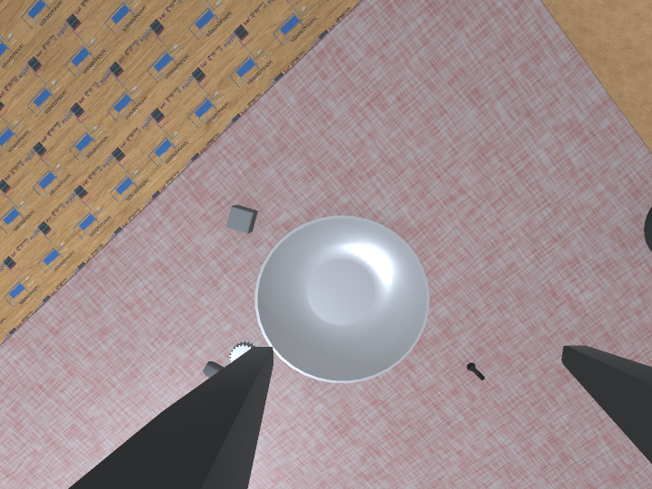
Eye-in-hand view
Question: The bolt at <473, 369> further away than the spot at <19, 276>?
Options: No | Yes
Answer: No

Question: The spot at <136, 181> further away than the bowl at <341, 299>?
Options: No | Yes
Answer: Yes

Question: The spot at <203, 81> further away than the spot at <599, 160>?
Options: No | Yes
Answer: Yes

Question: What's the distance to the cube at <242, 218> from the camera position?
Options: 3.7in | 15.4in | 7.5in | 31.7in
Answer: 15.4in

Question: What's the distance from my viewpoint to the plug at <212, 369>?
Options: 17.2in | 5.1in | 11.5in | 7.7in
Answer: 17.2in

Question: Please identify which of the spot at <470, 388> and the spot at <36, 210> is nearest the camera.
Options: the spot at <36, 210> | the spot at <470, 388>
Answer: the spot at <470, 388>

